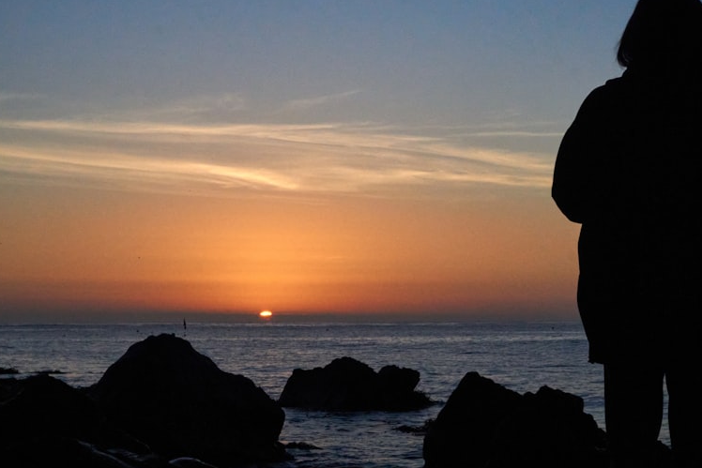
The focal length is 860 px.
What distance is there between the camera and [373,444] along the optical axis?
17.4 meters

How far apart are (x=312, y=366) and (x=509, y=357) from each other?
15.3 meters

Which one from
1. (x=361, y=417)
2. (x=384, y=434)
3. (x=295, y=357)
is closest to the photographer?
(x=384, y=434)

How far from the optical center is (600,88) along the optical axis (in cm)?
325

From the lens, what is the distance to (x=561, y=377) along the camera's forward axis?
3540 cm

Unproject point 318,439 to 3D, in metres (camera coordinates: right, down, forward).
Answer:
(-0.68, 4.38, 18.40)

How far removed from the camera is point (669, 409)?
314 cm

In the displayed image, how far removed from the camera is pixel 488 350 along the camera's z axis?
74.4 m

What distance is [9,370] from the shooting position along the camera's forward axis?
41673 mm

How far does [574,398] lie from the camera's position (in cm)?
980

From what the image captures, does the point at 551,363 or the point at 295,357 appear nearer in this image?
the point at 551,363

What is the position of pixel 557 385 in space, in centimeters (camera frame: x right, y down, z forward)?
(746, 551, 3076)

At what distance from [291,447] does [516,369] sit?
30.3 meters

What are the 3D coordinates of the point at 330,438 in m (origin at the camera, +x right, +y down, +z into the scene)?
(-0.43, 4.41, 18.59)

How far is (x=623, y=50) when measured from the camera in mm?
3282

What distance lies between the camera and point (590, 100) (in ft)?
10.6

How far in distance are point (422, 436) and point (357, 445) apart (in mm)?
1920

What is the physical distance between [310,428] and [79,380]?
19891 millimetres

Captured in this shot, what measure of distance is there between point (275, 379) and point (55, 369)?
13.2 meters

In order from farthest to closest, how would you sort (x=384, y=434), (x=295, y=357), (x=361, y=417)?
(x=295, y=357)
(x=361, y=417)
(x=384, y=434)

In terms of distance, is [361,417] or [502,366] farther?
[502,366]

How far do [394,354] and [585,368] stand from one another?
98.6 ft

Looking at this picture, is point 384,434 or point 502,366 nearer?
point 384,434
